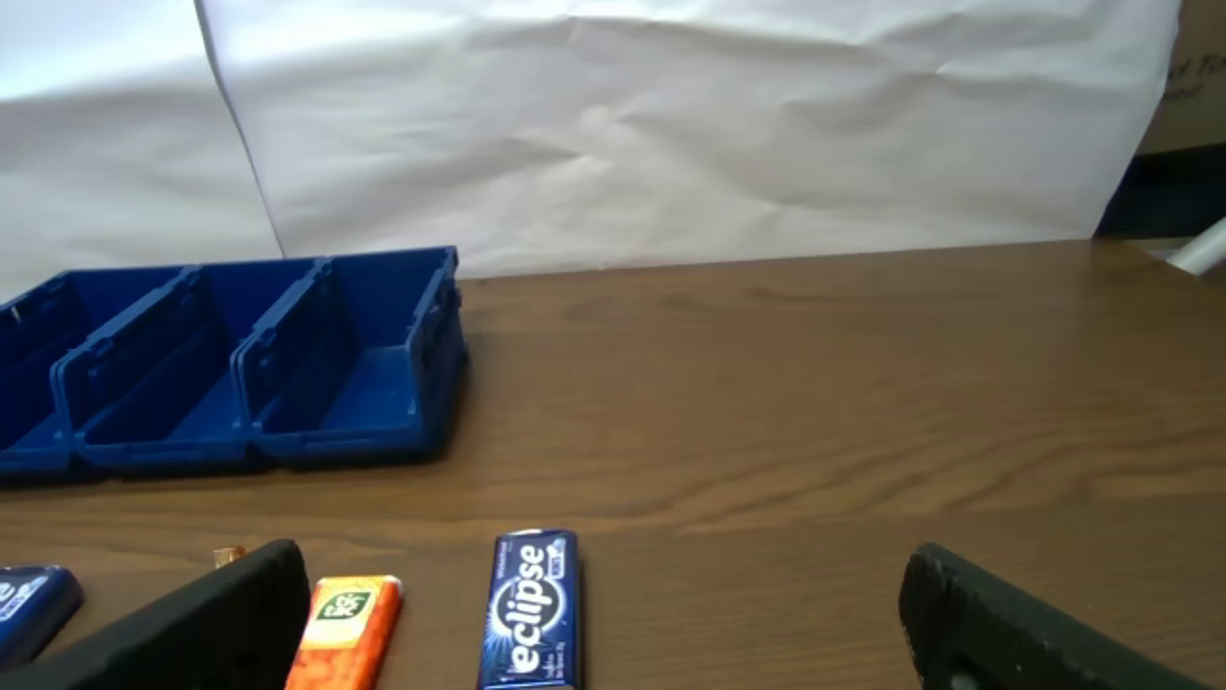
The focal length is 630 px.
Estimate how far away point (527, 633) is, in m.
0.25
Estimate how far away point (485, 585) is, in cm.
30.4
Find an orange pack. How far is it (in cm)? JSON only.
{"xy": [355, 602], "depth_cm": 27.8}
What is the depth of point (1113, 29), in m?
0.53
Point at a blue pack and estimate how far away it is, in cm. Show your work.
Location: (529, 650)
Opposite edges: (487, 609), (579, 609)
Size in pixels = 579 - 487 = 92 px
Physical size ≈ 3.9 cm
Depth = focal length × physical size / size in pixels = 630 × 3.9 / 92 = 26.7 cm
